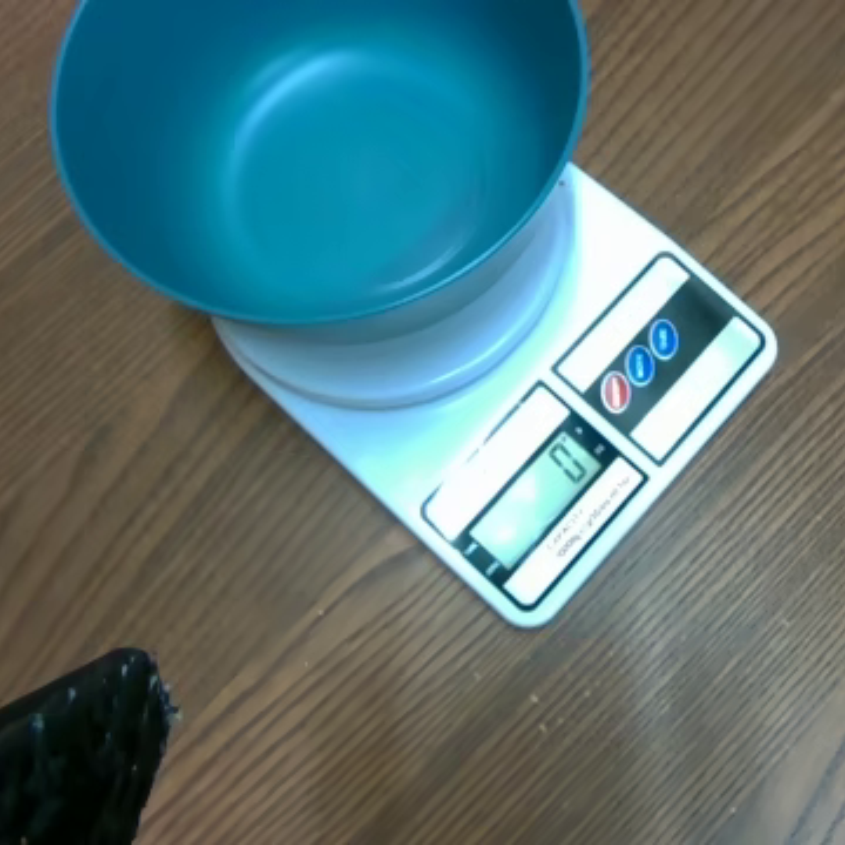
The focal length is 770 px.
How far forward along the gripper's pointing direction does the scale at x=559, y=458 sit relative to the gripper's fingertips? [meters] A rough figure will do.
0.18
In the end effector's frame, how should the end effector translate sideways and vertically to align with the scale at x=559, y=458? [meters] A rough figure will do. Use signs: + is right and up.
(0.01, -0.06)
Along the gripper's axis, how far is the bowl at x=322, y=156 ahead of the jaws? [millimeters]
237
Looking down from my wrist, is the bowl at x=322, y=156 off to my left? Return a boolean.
True
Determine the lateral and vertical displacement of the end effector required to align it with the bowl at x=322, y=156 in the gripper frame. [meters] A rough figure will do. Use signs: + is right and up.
(-0.08, 0.04)
